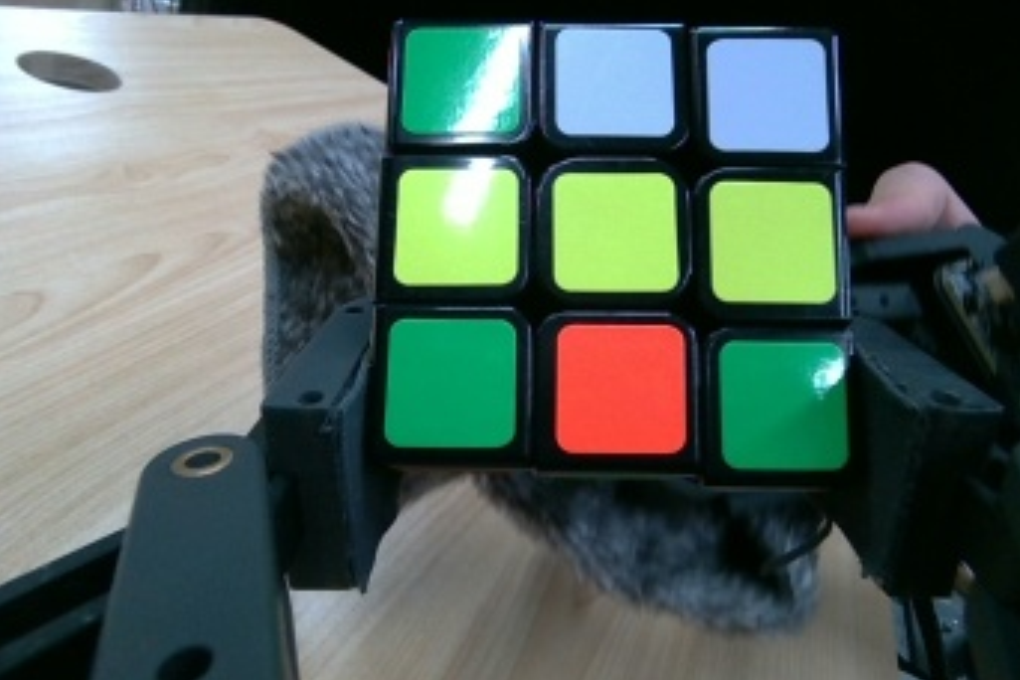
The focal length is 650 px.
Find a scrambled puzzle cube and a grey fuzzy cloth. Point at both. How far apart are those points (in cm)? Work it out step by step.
Scrambled puzzle cube: pixel (612, 275), depth ≈ 8.4 cm
Grey fuzzy cloth: pixel (693, 550), depth ≈ 15.6 cm
Difference across the image ≈ 6.7 cm
Depth difference = 15.6 - 8.4 = 7.2 cm
Total distance = √(difference across the image² + depth difference²) = √(6.7² + 7.2²) = 9.8 cm
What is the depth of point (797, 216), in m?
0.084
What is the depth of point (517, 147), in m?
0.086
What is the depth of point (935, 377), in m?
0.076
